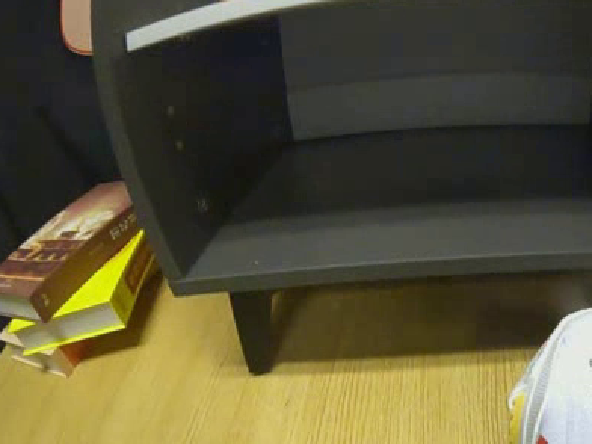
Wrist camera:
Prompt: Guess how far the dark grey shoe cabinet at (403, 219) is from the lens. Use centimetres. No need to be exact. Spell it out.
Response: Thirty-four centimetres

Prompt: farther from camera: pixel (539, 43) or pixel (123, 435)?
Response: Pixel (539, 43)

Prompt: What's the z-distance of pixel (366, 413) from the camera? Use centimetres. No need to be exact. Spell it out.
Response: Thirty-one centimetres

